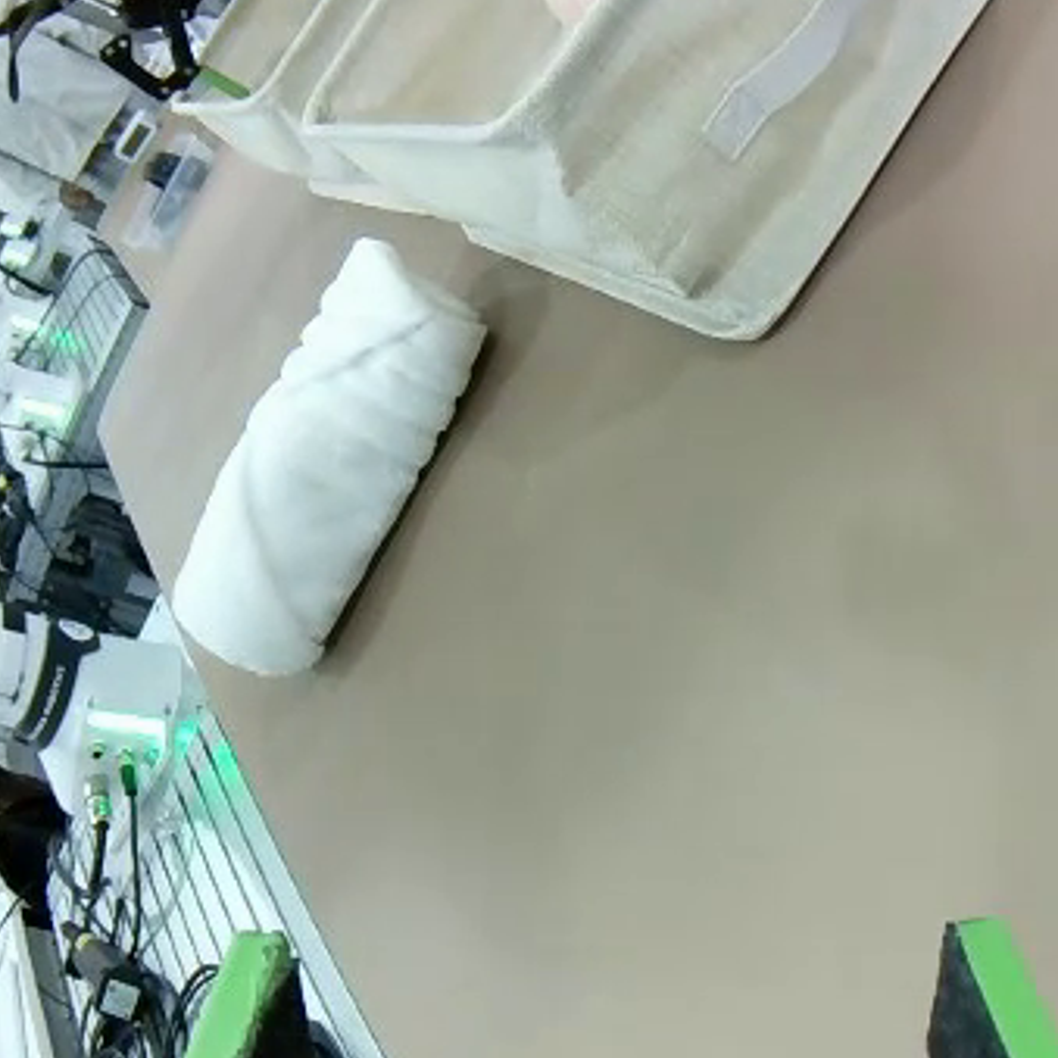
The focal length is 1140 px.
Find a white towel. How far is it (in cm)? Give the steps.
Position in the image: (329, 457)
Edges: (248, 420), (403, 508)
Apparent size = √((403 − 248)² + (508 − 420)²) = 178 px
True size ≈ 8.8 cm
Depth = focal length × true size / apparent size = 1140 × 8.8 / 178 = 56.4 cm
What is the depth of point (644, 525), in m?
0.428
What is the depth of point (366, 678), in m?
0.540
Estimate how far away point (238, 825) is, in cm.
90.2
